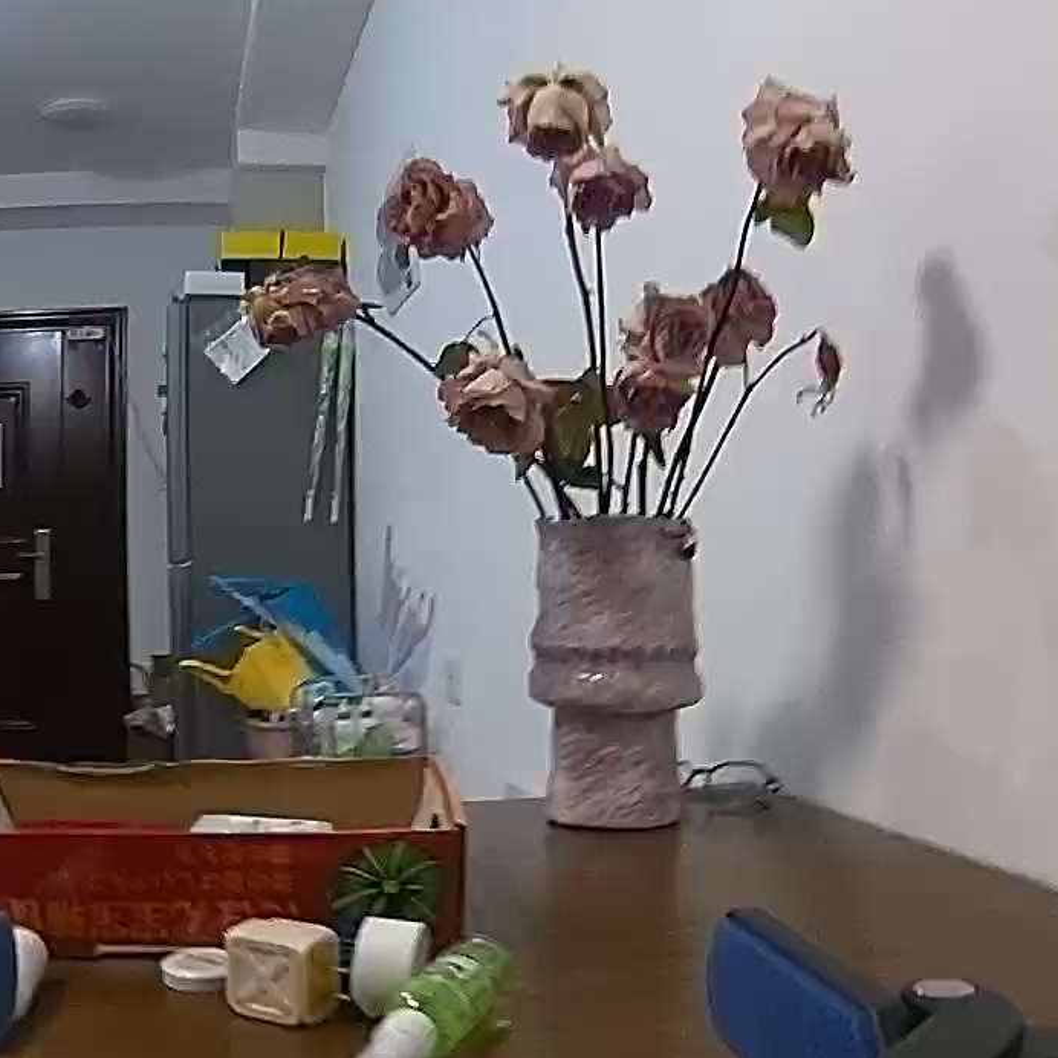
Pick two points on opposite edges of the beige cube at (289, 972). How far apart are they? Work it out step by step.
Real size ≈ 5.0 cm
Edge pixels: (227, 970), (338, 974)
Size in the image = √((338 - 227)² + (974 - 970)²) = 111 px
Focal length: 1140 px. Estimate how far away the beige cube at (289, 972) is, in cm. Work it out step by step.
Depth = focal length · real size / size in the image = 1140 · 5.0 / 111 = 51.4 cm
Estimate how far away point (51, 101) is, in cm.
385.0
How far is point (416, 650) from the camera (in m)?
2.585
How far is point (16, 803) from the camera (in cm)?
78.7
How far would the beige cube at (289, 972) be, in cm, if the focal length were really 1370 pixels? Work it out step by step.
Depth = focal length · real size / size in the image = 1370 · 5.0 / 111 = 61.7 cm
